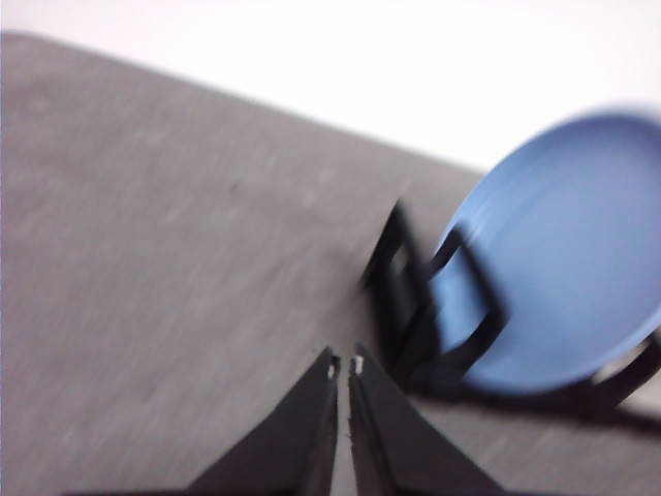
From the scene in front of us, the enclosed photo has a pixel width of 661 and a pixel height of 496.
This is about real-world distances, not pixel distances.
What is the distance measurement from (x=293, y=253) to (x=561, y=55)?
52.8 centimetres

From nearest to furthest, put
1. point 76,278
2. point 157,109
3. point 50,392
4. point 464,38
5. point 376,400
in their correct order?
point 376,400
point 50,392
point 76,278
point 157,109
point 464,38

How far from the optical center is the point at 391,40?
25.87 inches

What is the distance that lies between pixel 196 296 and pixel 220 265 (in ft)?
0.138

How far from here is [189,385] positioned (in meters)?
0.265

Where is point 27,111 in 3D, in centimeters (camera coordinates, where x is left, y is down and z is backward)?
(31.2, -13.4, -46.4)

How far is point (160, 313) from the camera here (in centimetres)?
30.1

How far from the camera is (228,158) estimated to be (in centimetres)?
51.5

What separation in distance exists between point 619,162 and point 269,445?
32.8 cm

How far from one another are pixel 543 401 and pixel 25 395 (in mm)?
312

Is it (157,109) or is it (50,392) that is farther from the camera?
(157,109)

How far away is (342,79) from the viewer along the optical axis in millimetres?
683

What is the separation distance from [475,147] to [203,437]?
24.89 inches

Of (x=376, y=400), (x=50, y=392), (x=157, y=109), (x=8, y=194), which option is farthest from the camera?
(x=157, y=109)

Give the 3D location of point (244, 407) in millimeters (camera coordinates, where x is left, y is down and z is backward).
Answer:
(56, 91, -265)

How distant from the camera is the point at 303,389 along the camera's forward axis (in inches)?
3.86

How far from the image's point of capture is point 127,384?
0.254 m

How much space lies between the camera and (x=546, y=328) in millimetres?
307

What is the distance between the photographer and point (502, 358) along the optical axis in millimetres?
315

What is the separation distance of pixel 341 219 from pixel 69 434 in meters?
0.309

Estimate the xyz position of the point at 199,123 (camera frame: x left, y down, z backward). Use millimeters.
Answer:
(173, -149, -567)

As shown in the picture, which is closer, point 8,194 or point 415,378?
point 415,378

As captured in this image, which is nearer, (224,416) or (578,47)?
(224,416)
